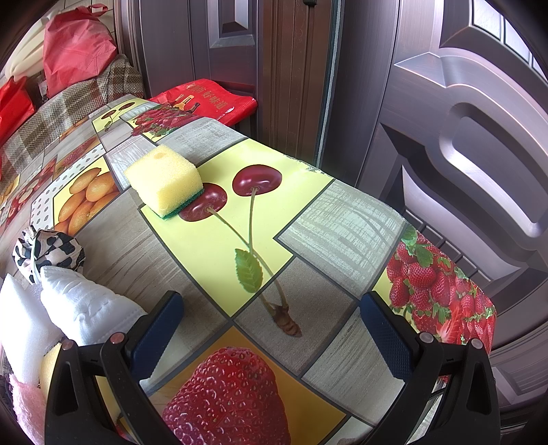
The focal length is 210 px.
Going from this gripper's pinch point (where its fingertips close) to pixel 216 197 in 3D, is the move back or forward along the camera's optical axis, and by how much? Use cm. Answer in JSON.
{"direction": "forward", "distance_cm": 2.6}

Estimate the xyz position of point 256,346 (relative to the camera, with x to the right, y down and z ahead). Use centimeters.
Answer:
(-0.8, 5.9, 9.9)

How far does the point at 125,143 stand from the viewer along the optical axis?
8.49 inches

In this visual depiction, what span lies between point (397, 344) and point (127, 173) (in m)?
0.204

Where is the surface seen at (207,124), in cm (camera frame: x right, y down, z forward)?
(-7.6, -12.8, 21.9)

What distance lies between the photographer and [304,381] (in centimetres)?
8.8

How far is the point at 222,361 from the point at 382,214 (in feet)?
0.474

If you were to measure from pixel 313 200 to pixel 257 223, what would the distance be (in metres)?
0.044

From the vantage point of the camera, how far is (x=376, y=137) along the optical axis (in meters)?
0.339

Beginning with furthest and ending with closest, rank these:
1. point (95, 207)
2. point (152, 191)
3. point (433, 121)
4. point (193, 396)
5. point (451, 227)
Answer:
point (451, 227), point (433, 121), point (95, 207), point (152, 191), point (193, 396)

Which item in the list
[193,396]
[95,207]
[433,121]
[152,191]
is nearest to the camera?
[193,396]

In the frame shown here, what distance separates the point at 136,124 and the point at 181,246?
0.263 metres

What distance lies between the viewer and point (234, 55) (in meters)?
0.422

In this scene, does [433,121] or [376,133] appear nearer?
[433,121]

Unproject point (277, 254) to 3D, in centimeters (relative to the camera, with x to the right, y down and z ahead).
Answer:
(0.4, 1.4, 12.8)

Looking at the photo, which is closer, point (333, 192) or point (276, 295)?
point (276, 295)

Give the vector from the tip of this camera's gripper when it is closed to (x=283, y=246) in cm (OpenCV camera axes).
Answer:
(0.6, -2.7, 0.2)

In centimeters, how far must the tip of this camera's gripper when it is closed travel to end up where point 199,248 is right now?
5.4

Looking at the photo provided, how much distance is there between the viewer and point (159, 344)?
0.250 ft

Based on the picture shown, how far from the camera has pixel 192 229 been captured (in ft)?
0.454

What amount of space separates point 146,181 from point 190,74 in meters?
0.702

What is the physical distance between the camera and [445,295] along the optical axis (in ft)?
0.343

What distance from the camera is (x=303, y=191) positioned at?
156 millimetres

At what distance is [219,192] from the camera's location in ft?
0.521

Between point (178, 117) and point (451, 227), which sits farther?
point (451, 227)

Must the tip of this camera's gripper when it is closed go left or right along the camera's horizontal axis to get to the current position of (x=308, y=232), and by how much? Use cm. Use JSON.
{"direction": "right", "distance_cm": 2.3}

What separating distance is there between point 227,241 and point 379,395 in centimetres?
13.2
